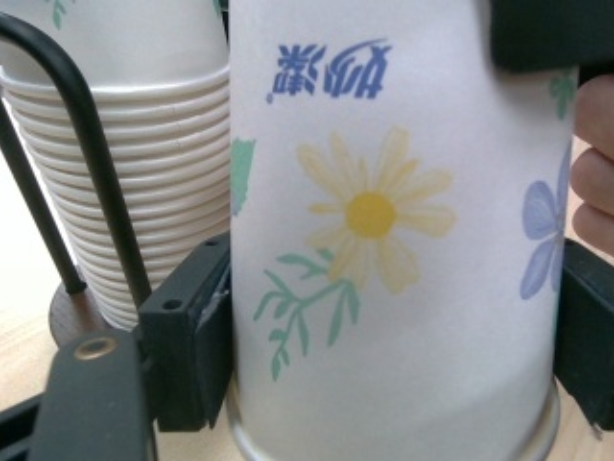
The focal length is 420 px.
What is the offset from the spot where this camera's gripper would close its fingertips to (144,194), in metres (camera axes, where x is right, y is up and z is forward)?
(-0.071, 0.019, 0.026)

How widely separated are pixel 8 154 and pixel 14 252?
101mm

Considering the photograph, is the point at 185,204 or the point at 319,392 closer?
the point at 319,392

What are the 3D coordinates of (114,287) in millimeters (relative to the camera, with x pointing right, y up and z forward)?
(-71, -21, 162)

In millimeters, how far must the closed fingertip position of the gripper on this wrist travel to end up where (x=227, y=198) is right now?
70

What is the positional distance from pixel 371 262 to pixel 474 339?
0.017 metres

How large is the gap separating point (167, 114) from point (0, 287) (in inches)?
6.07

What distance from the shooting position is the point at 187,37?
0.126m

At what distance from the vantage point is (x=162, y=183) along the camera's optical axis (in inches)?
5.43

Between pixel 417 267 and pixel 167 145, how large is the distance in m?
0.105

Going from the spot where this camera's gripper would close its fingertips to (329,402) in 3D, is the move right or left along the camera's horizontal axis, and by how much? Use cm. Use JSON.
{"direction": "left", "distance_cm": 1.7}

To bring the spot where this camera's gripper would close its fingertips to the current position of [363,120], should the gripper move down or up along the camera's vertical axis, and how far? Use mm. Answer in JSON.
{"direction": "up", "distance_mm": 20}

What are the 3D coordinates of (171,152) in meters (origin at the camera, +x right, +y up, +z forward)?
(-0.042, 0.024, 0.135)

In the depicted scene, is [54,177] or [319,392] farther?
[54,177]

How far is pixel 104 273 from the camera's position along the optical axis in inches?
6.25

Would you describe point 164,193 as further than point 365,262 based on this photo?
Yes

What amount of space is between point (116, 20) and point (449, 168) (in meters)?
0.106

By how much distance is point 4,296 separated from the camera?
21.2 cm

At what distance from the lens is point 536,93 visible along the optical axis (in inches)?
1.81

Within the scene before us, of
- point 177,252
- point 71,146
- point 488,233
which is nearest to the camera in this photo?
point 488,233

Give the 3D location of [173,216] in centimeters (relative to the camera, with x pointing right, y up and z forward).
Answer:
(-4.5, 0.5, 14.6)

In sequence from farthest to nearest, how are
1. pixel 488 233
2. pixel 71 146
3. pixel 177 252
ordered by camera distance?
pixel 177 252 → pixel 71 146 → pixel 488 233

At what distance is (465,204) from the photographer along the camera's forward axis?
47 mm

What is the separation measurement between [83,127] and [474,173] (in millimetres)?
102

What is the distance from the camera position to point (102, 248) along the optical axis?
152 mm

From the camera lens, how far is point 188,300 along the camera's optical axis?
6.3 cm

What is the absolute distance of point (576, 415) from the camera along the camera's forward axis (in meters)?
0.159
